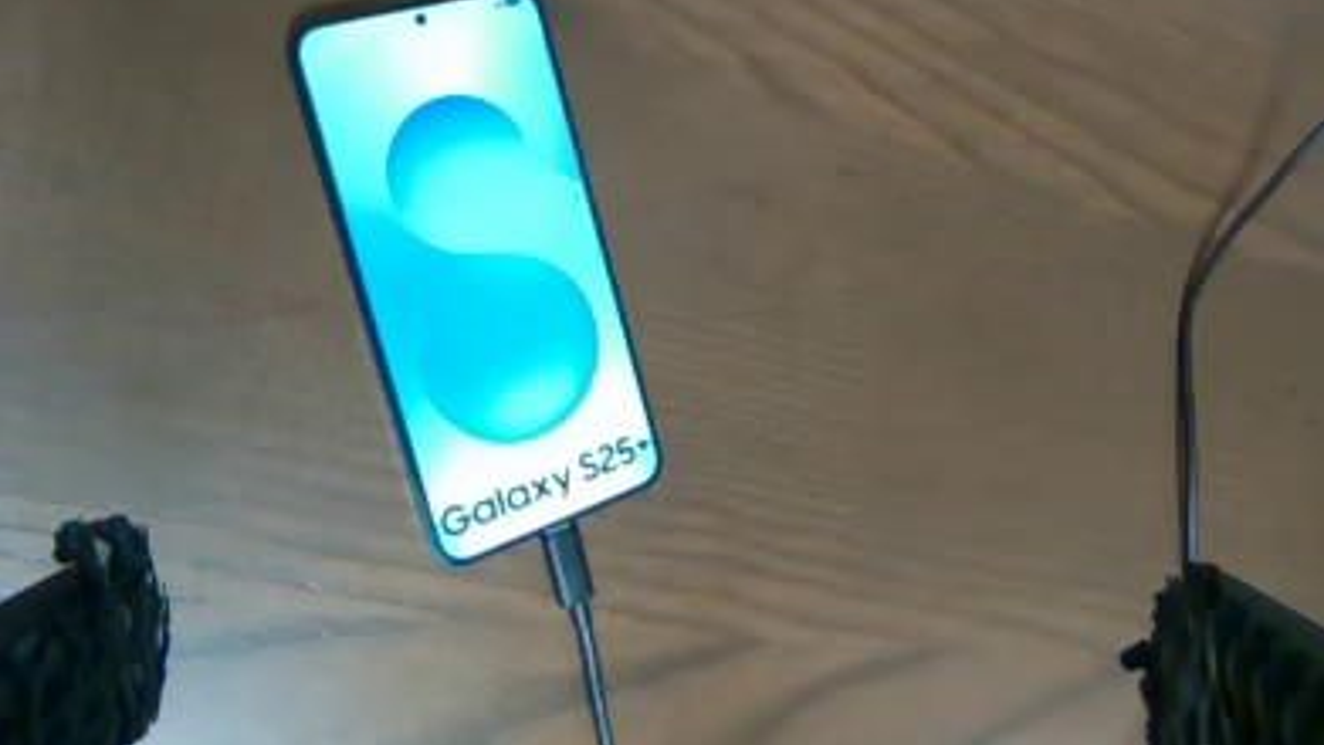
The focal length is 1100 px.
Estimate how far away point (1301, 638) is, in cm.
8.0
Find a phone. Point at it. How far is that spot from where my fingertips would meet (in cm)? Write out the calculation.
Where the fingertips would meet: pixel (643, 635), depth ~ 9.5 cm
Phone: pixel (424, 62), depth ~ 30.8 cm
Forward = object depth - fingertip depth = 30.8 - 9.5 = 21.3 cm
Right of the fingertips ~ -6.3 cm
Down from the fingertips ~ -8.5 cm
Distance = sqrt(forward**2 + right**2 + down**2) = sqrt(21.3**2 + (-6.3)**2 + (-8.5)**2) = 23.8 cm
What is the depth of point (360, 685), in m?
0.304
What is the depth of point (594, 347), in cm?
32.9
